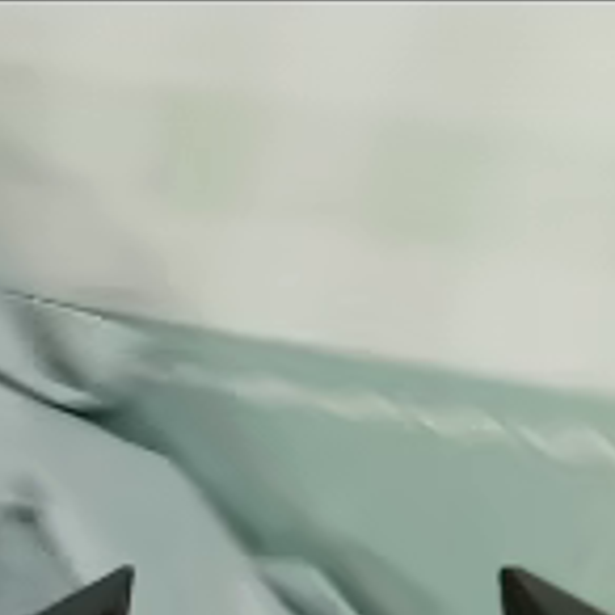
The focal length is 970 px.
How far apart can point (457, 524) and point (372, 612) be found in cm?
5.4

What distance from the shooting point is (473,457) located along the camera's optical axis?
0.336 m

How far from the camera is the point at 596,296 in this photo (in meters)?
0.312

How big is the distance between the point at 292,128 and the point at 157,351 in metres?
0.103

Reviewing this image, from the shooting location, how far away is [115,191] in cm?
34.7

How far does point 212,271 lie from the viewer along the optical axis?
346 mm

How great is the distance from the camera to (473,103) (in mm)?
310

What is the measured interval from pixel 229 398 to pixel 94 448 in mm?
56

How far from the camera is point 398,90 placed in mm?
314

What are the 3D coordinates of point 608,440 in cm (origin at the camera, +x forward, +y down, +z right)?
(32.1, 4.4, 10.1)

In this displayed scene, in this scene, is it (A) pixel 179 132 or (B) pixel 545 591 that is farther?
(A) pixel 179 132

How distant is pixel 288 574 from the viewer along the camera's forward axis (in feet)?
1.216

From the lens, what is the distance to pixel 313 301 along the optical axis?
34.1 cm

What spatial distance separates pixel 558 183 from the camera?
30.8 cm

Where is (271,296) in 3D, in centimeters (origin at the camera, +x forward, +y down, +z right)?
(34.5, -0.4, -1.3)

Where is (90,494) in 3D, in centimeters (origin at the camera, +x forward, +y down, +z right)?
(36.6, 7.2, -8.3)

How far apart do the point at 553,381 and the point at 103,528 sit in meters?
0.177

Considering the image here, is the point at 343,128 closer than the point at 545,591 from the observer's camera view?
No

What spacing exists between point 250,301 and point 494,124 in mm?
103

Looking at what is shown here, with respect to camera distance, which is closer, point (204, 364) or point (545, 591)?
point (545, 591)

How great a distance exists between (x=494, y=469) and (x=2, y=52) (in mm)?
224
